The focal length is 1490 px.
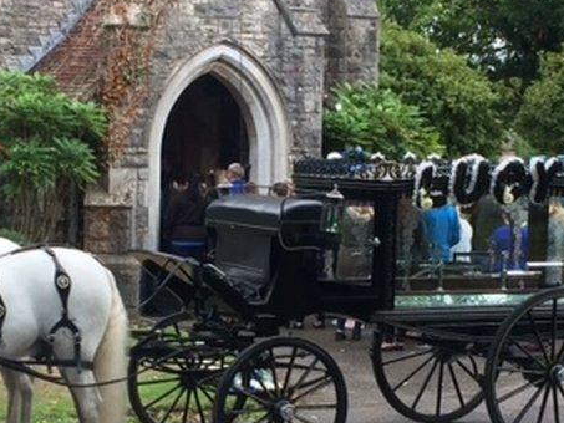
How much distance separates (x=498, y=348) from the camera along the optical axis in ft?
35.5

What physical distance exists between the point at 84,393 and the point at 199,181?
10.3 m

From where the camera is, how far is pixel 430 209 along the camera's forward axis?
1134 cm

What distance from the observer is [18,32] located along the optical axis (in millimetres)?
19737

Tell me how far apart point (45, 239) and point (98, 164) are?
1183mm

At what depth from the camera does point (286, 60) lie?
2031 cm

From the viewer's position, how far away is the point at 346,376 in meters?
14.8

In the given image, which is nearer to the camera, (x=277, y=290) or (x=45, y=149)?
(x=277, y=290)

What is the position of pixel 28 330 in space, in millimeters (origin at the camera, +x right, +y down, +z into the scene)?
(-1659, 777, 9699)

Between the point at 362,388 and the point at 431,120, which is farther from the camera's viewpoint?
the point at 431,120

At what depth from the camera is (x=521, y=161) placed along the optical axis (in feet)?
37.8

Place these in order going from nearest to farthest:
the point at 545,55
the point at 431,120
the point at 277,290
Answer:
the point at 277,290 < the point at 431,120 < the point at 545,55

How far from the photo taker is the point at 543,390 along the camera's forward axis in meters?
11.5

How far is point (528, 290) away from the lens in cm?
1174

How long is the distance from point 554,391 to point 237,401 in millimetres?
2493

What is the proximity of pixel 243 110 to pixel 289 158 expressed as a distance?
3.08ft

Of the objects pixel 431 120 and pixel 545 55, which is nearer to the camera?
pixel 431 120

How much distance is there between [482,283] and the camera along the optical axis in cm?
1160

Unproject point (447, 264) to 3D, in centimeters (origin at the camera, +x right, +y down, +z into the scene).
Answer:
(128, 41, 1152)

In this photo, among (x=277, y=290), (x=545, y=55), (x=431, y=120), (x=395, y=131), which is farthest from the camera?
(x=545, y=55)

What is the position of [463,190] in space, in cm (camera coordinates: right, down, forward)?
(136, -15, 1120)

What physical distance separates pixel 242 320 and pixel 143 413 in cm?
111

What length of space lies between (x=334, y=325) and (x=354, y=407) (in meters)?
5.12
